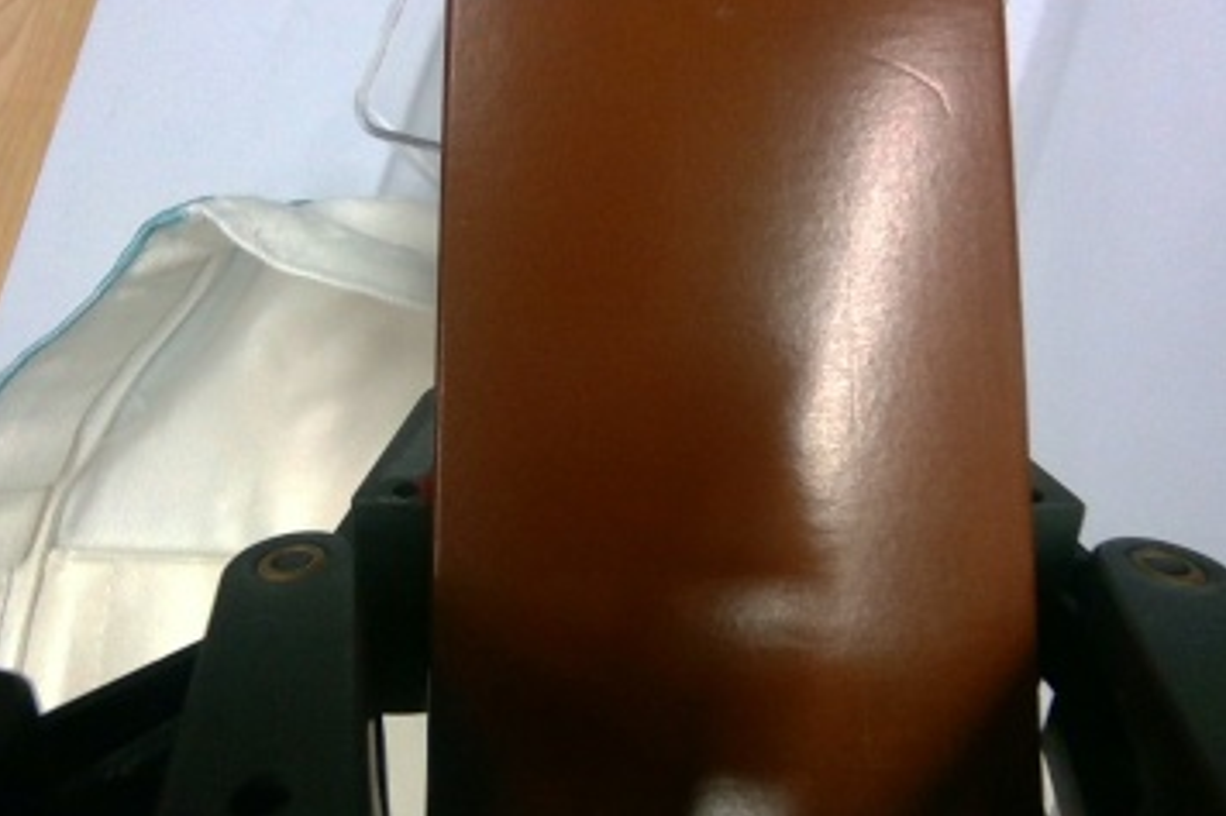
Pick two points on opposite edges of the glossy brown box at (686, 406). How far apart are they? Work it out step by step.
Real size ≈ 5.6 cm
Opposite edges: (442, 406), (1021, 406)
Size in pixels = 1021 − 442 = 579 px
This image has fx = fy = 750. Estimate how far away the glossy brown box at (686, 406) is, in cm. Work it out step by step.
Depth = focal length × real size / size in pixels = 750 × 5.6 / 579 = 7.3 cm
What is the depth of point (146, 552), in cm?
23.3
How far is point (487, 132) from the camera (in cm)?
7.5
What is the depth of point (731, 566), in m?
0.071
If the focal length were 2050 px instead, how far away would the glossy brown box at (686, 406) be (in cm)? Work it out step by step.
Depth = focal length × real size / size in pixels = 2050 × 5.6 / 579 = 19.8 cm
